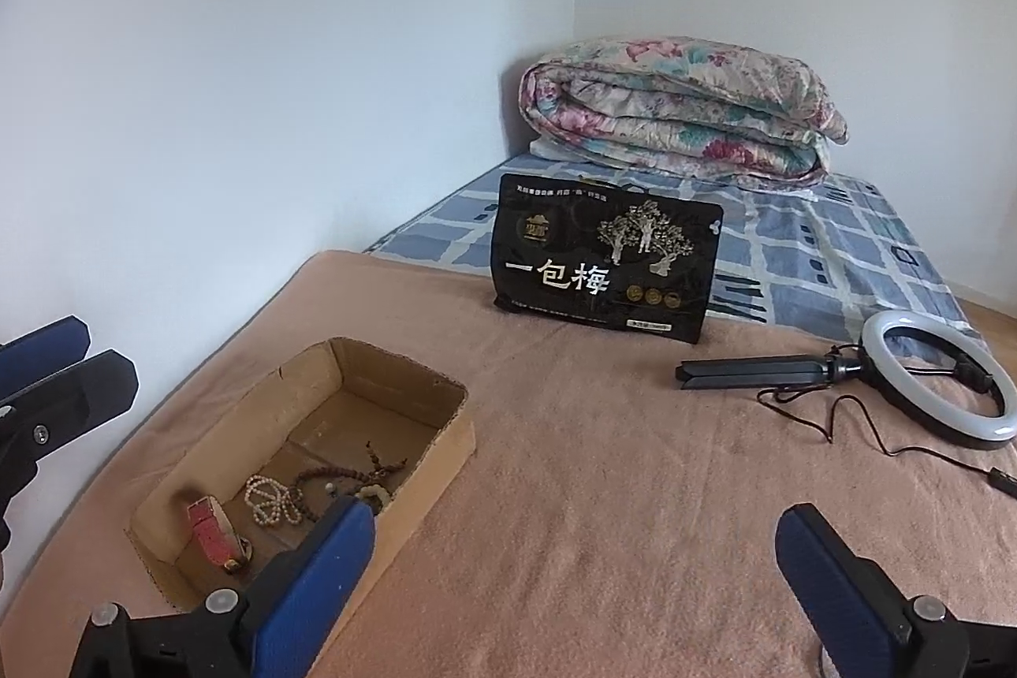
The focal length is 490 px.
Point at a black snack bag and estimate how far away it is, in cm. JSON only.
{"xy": [582, 250], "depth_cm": 50.2}
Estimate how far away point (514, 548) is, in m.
0.322
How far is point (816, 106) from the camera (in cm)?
82.3
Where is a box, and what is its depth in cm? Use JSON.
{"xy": [345, 393], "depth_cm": 43.0}
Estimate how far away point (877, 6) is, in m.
0.945
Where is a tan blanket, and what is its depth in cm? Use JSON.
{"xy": [586, 645], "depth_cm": 26.6}
